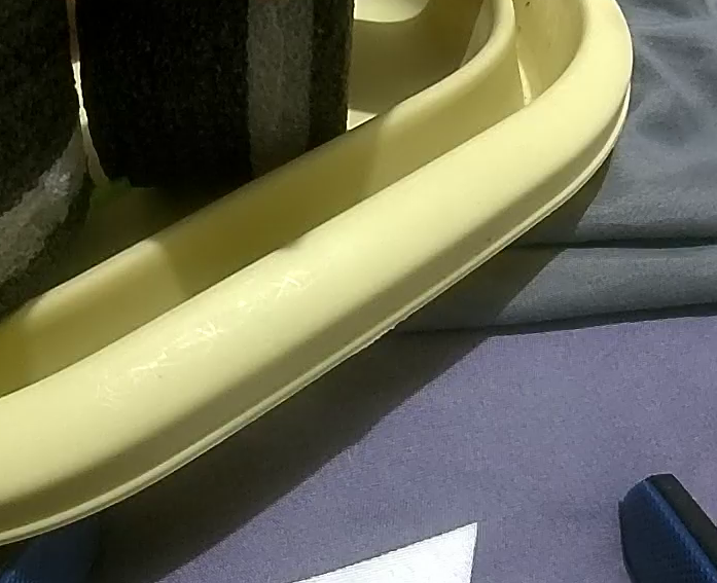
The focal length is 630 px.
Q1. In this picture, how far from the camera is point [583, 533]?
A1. The depth is 11.0 centimetres.

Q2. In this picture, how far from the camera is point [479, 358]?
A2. The depth is 13.0 centimetres.

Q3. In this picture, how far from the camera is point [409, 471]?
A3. The depth is 11.4 centimetres.

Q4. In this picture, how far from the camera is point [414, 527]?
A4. The depth is 10.9 centimetres.

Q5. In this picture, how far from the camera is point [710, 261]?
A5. The depth is 14.6 centimetres.

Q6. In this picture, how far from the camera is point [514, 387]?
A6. The depth is 12.7 centimetres.

